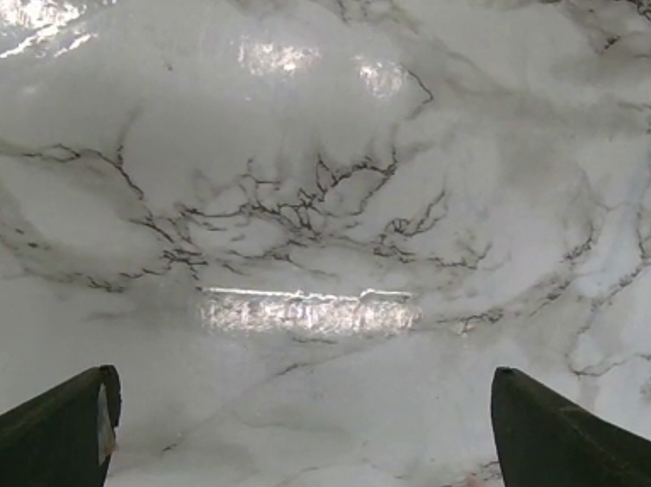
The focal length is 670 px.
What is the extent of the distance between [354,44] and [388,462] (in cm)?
16.5

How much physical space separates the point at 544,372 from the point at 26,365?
0.213 metres

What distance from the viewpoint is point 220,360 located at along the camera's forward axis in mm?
235

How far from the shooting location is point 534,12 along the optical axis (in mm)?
253

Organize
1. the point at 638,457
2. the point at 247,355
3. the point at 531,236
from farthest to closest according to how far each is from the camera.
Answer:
the point at 531,236
the point at 247,355
the point at 638,457

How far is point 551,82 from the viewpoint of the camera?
0.861 feet

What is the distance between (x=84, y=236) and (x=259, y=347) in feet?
0.235

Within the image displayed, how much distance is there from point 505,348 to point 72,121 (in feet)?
0.628

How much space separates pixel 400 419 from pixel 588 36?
0.556 ft

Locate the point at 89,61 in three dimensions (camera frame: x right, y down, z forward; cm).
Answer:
(-6.9, -5.3, 20.0)

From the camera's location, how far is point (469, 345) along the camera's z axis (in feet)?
0.905

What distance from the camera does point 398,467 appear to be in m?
0.276

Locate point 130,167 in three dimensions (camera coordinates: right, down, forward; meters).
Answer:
(-0.061, -0.023, 0.210)

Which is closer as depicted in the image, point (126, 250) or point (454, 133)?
point (126, 250)

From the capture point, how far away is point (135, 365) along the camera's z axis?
0.224 m

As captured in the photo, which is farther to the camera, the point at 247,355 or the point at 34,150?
the point at 247,355

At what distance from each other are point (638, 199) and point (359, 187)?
0.445ft

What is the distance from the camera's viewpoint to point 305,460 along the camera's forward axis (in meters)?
0.257

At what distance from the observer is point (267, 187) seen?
0.228 m

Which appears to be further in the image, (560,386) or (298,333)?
(560,386)

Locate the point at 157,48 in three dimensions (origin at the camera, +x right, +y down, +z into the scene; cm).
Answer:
(-5.1, -5.8, 20.6)

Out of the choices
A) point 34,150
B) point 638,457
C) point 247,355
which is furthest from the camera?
point 247,355

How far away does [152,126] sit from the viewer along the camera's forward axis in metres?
0.210
